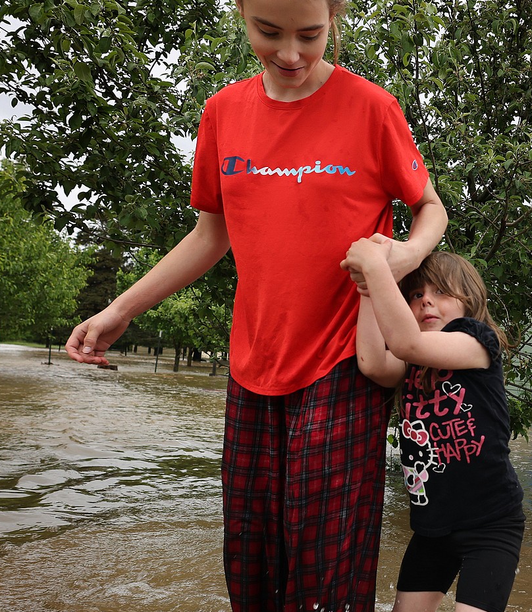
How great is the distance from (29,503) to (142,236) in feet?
6.45

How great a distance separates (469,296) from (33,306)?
24.3 m

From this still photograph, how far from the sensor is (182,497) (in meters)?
5.58

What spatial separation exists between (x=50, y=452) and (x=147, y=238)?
3.24 metres

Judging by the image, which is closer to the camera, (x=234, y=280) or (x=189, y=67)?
(x=189, y=67)

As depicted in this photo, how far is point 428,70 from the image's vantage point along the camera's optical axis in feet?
14.1

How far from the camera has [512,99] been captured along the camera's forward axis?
5.43 meters

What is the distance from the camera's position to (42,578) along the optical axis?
3449 mm

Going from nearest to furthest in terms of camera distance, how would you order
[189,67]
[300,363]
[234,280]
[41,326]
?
[300,363], [189,67], [234,280], [41,326]

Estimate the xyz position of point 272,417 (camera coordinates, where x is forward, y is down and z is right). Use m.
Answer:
(2.05, 0.30, 0.02)

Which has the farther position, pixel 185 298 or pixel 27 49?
pixel 185 298

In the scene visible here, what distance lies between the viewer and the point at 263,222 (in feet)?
6.62

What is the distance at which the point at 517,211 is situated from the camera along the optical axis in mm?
4798

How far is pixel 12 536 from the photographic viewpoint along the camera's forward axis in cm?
426

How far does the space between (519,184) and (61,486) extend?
12.9 ft

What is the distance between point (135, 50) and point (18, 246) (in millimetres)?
16552

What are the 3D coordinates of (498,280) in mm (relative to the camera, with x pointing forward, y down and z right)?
(4871, -160, 1466)

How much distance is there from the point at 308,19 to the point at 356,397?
0.92 m

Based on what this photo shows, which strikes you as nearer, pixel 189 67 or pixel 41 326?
pixel 189 67

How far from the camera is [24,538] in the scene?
422 cm

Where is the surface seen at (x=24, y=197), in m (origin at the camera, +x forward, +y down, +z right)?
(4.99, -0.69, -1.54)

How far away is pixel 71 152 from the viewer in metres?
4.89

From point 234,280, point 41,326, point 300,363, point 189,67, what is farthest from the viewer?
point 41,326
